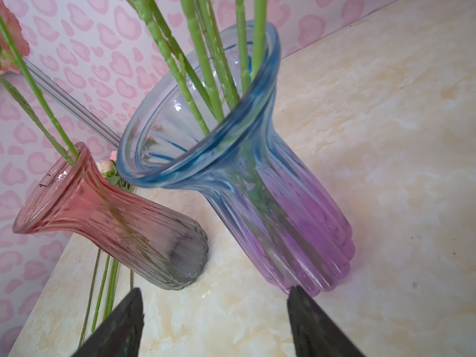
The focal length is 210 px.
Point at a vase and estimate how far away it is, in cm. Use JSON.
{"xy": [152, 238], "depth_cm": 25.9}
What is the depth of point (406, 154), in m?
0.237
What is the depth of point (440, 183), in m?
0.208
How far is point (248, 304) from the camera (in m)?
0.253
